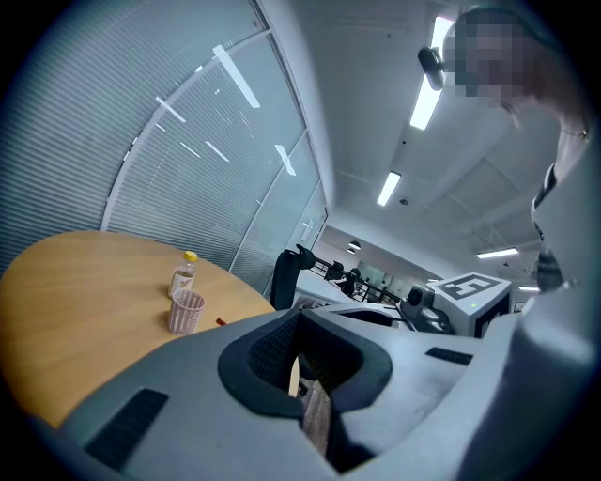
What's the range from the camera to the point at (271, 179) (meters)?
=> The camera is 1.388 m from the point at (271, 179).
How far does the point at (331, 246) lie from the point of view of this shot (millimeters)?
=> Estimated at 5477 mm.
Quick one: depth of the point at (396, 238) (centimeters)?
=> The depth is 378.5 cm.
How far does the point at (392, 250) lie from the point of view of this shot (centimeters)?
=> The depth is 375.5 cm.
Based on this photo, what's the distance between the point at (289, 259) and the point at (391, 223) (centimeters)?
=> 412.0 cm
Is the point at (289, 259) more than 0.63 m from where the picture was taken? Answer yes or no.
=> yes
